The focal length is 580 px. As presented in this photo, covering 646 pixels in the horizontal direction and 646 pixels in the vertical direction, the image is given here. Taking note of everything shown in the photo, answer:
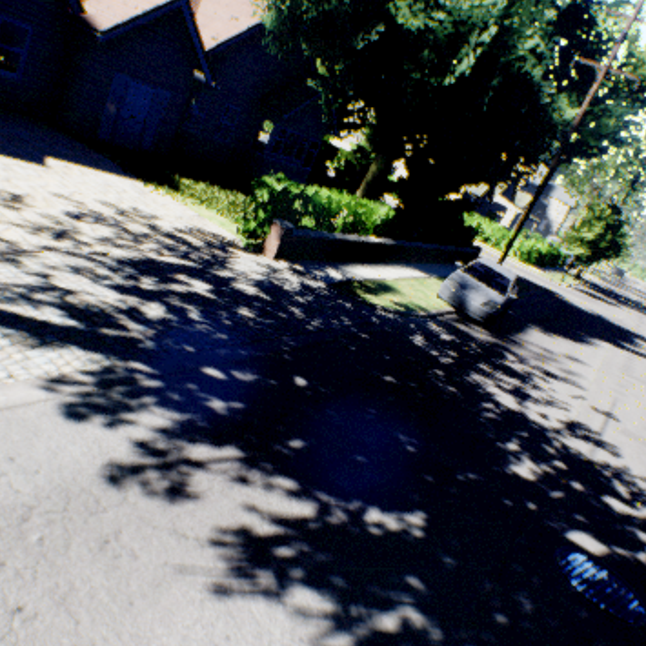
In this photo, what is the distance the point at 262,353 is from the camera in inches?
359

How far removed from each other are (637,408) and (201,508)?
49.6 feet

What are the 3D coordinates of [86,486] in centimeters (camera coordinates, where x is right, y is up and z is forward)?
(-205, -142, 504)

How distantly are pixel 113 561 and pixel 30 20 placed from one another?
1780 cm

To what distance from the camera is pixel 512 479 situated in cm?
880

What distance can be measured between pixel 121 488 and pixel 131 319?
352cm

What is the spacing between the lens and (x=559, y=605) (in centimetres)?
638

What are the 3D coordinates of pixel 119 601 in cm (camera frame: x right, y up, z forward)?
(-146, -199, 417)

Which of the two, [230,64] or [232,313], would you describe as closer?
[232,313]

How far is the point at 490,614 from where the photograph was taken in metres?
5.76

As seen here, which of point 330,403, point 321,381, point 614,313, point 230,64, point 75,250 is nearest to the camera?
point 330,403

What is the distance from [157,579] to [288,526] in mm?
1516

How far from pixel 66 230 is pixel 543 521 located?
363 inches

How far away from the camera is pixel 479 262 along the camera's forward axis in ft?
62.6

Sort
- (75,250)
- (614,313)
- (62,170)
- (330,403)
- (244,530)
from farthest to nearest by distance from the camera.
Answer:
1. (614,313)
2. (62,170)
3. (75,250)
4. (330,403)
5. (244,530)

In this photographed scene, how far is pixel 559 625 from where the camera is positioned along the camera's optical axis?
6060 mm

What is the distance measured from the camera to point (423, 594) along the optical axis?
221 inches

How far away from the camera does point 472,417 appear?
10436mm

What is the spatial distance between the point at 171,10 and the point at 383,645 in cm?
1942

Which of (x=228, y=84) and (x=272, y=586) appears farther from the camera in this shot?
(x=228, y=84)

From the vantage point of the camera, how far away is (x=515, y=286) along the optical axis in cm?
1988

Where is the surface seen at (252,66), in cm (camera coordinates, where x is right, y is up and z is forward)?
(-306, 1105, 2507)

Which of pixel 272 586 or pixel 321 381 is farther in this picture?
pixel 321 381
